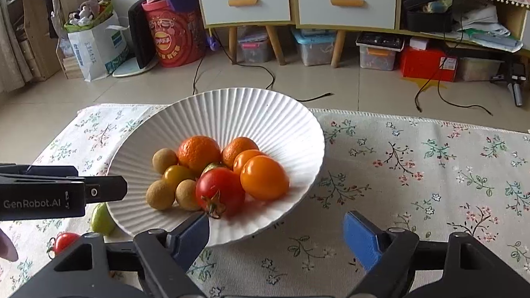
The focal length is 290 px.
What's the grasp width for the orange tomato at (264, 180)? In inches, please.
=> 1.4 inches.
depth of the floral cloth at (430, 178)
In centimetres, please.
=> 26.2 centimetres.
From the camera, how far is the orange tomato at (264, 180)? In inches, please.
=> 8.2 inches.
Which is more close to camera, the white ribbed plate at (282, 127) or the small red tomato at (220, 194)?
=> The small red tomato.
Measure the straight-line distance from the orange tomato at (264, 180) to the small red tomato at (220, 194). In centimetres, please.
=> 3.3 centimetres.
